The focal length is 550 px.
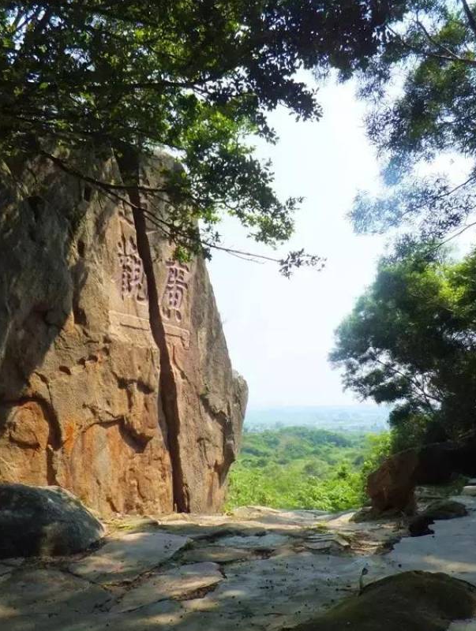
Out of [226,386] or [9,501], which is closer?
[9,501]

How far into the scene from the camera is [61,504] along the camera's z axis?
4.55 metres

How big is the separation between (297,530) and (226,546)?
3.33ft

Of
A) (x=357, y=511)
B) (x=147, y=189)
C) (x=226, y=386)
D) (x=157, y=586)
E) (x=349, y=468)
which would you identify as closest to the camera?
(x=157, y=586)

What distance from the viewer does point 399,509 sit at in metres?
6.60

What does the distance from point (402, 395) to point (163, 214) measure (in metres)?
8.72

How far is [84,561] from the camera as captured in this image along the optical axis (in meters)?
4.07

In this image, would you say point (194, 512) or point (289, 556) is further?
point (194, 512)

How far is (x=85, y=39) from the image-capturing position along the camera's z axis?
4.28m

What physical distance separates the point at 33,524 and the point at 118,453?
263 centimetres

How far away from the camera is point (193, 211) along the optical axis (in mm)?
5793

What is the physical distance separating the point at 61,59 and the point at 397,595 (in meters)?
4.11

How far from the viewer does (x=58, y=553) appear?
418cm

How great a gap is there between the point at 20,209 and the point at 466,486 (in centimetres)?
544

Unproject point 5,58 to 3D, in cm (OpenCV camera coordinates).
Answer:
(-182, -201, 430)

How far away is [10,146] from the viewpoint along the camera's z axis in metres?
5.31

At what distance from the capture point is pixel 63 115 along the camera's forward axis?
4.52 metres

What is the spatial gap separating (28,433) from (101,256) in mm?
2348

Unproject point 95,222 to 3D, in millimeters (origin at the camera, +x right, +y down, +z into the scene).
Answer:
(-1779, -1165, 6862)

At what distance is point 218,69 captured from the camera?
13.6ft

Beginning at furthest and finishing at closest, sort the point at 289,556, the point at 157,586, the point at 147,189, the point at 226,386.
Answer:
the point at 226,386 > the point at 147,189 > the point at 289,556 > the point at 157,586

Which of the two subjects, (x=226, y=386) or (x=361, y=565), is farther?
(x=226, y=386)

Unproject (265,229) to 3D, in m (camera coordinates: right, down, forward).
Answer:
(0.30, -0.94, 5.97)
